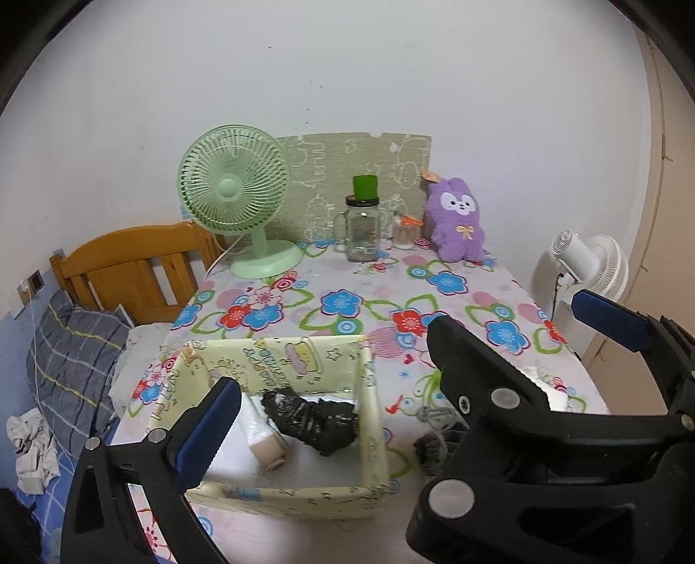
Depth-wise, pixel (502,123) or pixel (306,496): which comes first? Pixel (306,496).
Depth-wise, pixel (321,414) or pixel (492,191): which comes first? Pixel (321,414).
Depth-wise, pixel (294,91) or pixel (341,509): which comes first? Pixel (341,509).
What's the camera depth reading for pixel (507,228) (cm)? 69.1 cm.
